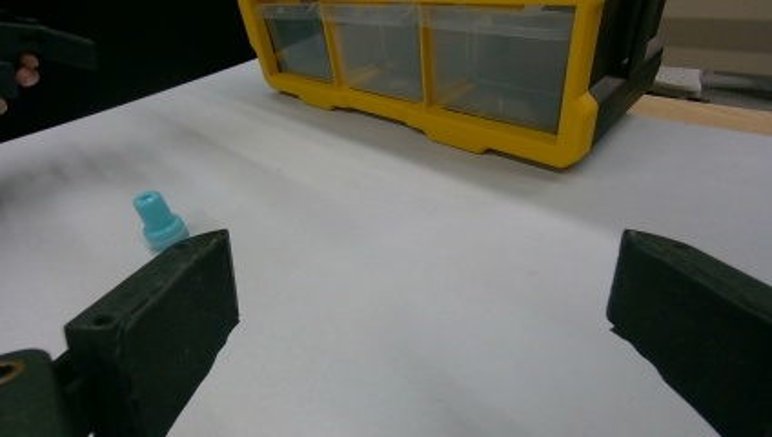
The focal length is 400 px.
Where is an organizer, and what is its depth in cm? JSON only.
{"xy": [510, 77], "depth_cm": 27.7}
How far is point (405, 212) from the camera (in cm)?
26.6
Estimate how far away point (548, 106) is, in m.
0.267
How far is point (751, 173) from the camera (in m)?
0.252
